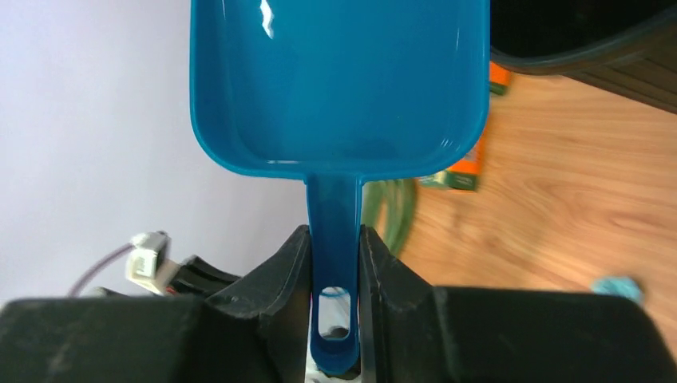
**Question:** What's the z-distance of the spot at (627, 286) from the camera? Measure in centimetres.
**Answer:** Roughly 35.4 centimetres from the viewpoint.

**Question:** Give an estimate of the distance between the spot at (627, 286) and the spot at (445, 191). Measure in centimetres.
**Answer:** My estimate is 32.3 centimetres.

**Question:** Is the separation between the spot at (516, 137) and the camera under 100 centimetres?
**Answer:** Yes

